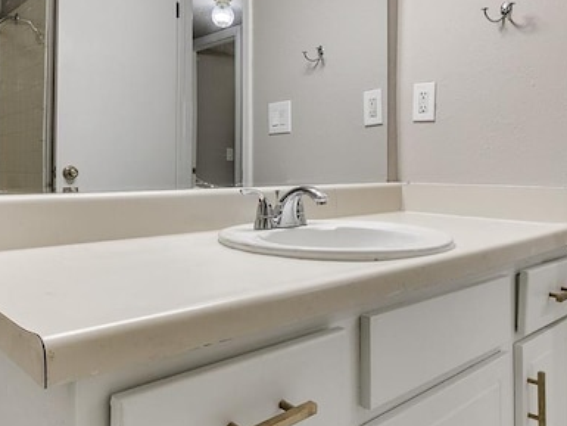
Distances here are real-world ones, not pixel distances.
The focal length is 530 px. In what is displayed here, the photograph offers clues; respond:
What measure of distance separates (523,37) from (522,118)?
7.8 inches

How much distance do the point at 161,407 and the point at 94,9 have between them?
76 centimetres

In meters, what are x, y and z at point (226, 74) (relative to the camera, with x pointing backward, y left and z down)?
(-1.20, 0.13, -0.32)

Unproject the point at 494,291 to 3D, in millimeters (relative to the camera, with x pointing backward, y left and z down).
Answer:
(-972, -365, 133)

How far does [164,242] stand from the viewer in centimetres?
94

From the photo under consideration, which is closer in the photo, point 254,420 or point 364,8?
point 254,420

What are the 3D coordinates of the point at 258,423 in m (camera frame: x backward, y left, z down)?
(-0.59, 0.03, 0.22)

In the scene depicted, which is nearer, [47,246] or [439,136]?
[47,246]

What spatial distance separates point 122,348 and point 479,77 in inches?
48.3

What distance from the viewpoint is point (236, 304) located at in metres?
0.54

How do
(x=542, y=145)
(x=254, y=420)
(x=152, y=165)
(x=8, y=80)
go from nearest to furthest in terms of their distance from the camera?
(x=254, y=420) → (x=8, y=80) → (x=152, y=165) → (x=542, y=145)

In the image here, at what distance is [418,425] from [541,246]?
463mm

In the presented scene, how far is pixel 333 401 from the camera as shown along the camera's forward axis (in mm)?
688

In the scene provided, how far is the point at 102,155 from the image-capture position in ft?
3.21

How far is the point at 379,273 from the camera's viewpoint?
69cm

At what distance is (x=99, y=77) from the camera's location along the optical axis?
38.2 inches

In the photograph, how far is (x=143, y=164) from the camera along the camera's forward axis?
1.04 m

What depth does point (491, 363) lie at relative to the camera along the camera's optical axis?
3.19 feet

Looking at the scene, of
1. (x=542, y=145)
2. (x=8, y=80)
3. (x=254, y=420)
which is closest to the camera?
(x=254, y=420)

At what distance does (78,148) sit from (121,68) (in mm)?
183

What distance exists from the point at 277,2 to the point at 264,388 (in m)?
1.01

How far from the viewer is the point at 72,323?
46 cm

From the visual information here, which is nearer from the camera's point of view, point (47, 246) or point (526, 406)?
point (47, 246)
